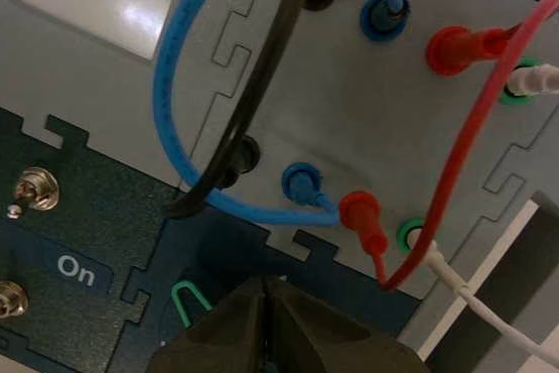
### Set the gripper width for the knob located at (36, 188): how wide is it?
1.6 centimetres.

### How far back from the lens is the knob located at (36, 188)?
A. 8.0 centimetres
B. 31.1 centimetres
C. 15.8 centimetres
C. 15.8 centimetres

